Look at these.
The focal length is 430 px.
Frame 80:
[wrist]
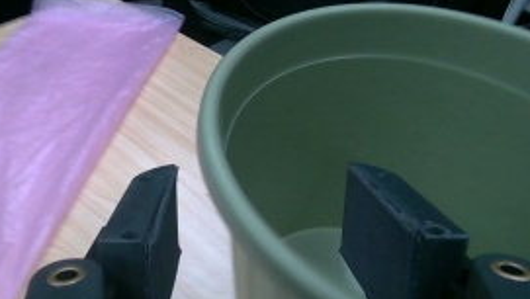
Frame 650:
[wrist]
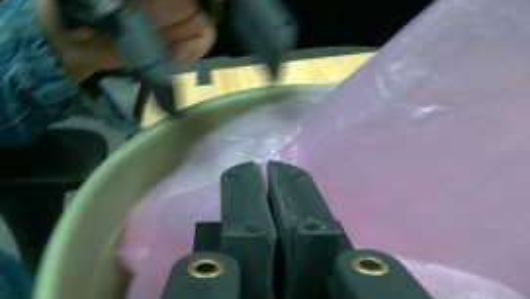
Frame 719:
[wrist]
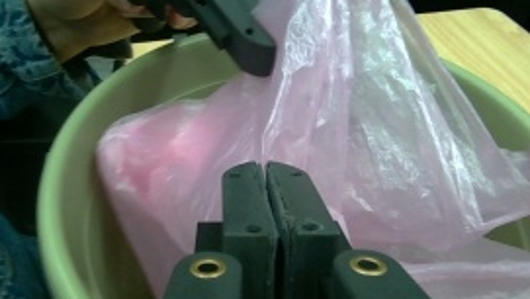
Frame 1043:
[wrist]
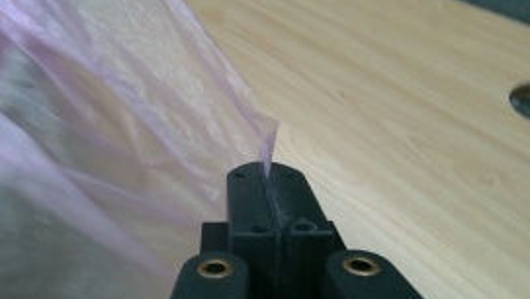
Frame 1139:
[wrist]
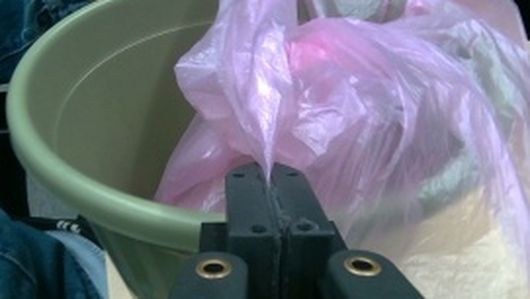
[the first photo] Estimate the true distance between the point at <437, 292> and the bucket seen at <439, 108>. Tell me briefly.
Around 22.7 cm, point to point.
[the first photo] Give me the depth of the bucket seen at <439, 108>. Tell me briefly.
I'd estimate 28.3 cm.
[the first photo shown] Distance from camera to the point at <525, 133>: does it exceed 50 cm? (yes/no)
no
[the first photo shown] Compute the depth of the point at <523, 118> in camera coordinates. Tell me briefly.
Looks like 26.2 cm.
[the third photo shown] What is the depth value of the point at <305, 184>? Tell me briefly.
The point at <305, 184> sits about 9.7 cm away.
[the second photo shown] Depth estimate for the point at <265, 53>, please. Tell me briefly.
Close to 19.6 cm.
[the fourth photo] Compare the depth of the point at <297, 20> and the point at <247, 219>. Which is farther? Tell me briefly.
The point at <297, 20> is further away.
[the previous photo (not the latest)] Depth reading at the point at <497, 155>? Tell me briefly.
The depth is 32.5 cm.
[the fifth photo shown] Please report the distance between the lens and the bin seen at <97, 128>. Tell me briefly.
Its depth is about 24.2 cm.
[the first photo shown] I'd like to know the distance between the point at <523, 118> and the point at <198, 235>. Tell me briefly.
Close to 25.0 cm.
